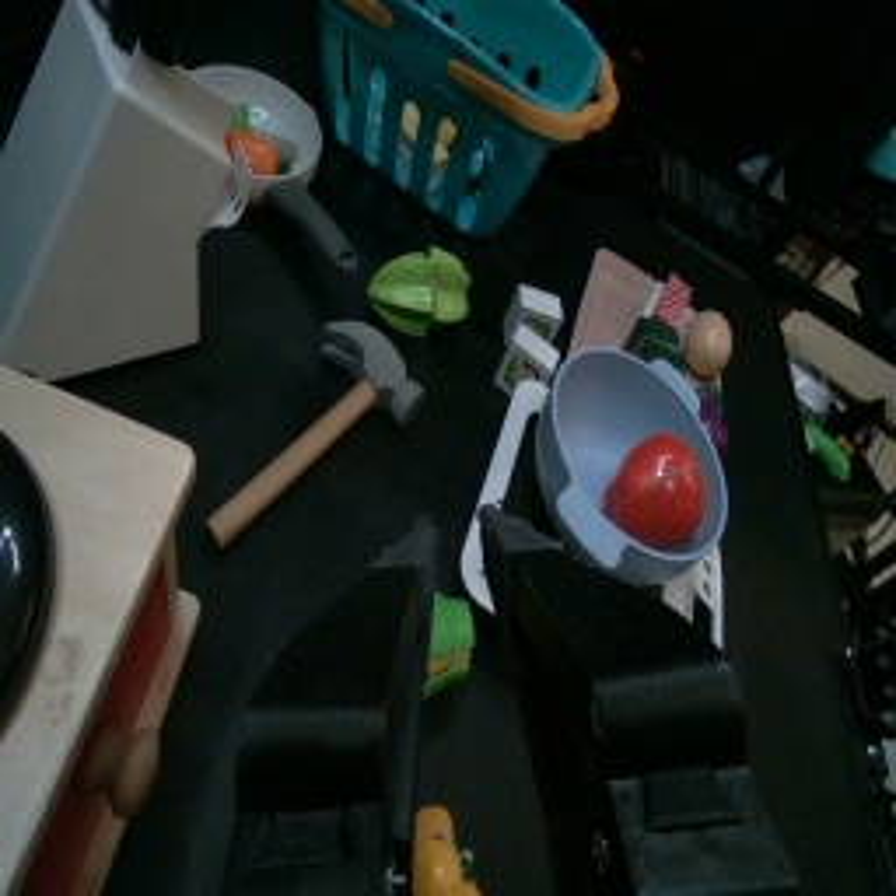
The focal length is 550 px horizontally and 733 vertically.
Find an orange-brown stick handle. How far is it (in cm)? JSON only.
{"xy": [260, 491], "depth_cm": 26.9}
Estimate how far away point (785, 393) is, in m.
0.482
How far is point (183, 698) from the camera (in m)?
0.229
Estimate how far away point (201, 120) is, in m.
0.248
